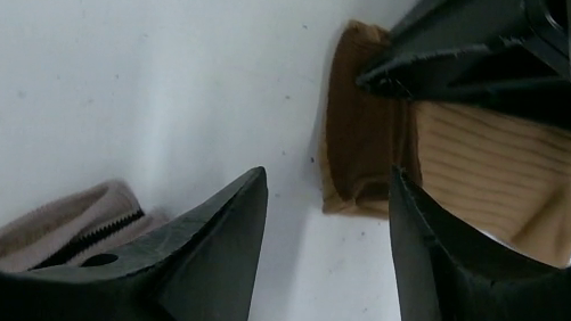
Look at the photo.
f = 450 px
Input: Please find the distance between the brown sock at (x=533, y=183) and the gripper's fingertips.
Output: 13.8 centimeters.
